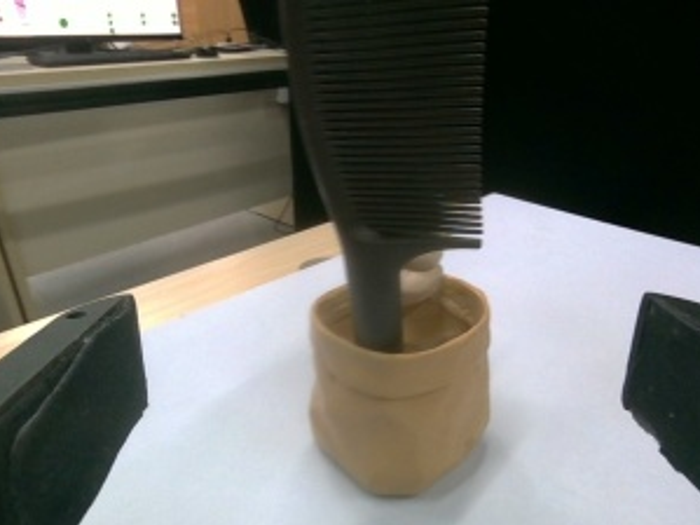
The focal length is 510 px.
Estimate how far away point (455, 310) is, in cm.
23.5
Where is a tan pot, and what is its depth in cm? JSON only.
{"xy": [401, 404], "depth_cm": 19.1}
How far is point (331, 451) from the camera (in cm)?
22.8
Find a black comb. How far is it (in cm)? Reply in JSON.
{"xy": [387, 57], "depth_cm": 12.9}
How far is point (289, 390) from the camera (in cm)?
28.3
